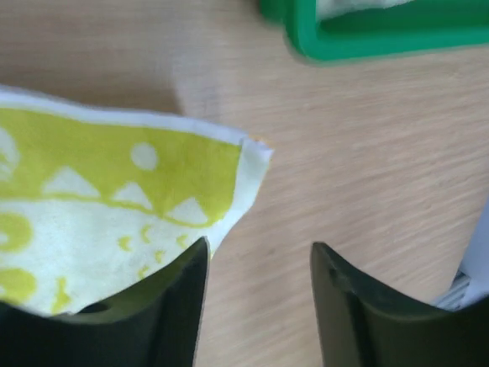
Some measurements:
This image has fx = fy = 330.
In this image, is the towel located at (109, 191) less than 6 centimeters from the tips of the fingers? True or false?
false
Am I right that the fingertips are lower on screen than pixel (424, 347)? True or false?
false
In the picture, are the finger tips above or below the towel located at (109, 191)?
below
